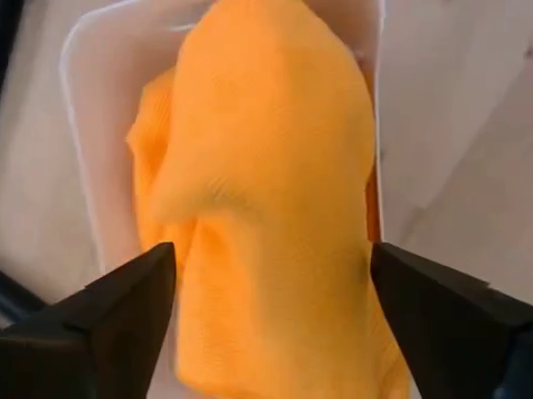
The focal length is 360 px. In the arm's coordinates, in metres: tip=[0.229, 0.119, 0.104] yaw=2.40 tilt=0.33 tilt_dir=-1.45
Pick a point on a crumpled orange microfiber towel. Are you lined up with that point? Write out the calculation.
Crumpled orange microfiber towel: at (261, 177)
Going straight down, the gripper lands at: (281, 254)
Error right in the image ~ -0.007 m
Error up in the image ~ 0.026 m
Image right, in the arm's axes = (cos(yaw), sin(yaw)) = (cos(2.40), sin(2.40)) = (-0.737, 0.675)
Image up, in the arm's axes = (-sin(yaw), cos(yaw)) = (-0.675, -0.737)
Move = error right * image right + error up * image up = -0.007 * (-0.737, 0.675) + 0.026 * (-0.675, -0.737) = (-0.012, -0.024) m
Target = tip + move = (0.229, 0.119) + (-0.012, -0.024) = (0.217, 0.095) m
Distance to move = sqrt((-0.012)**2 + (-0.024)**2) = 0.027 m
Lined up (within 0.02 m)? 0.027 >= 0.02, so no
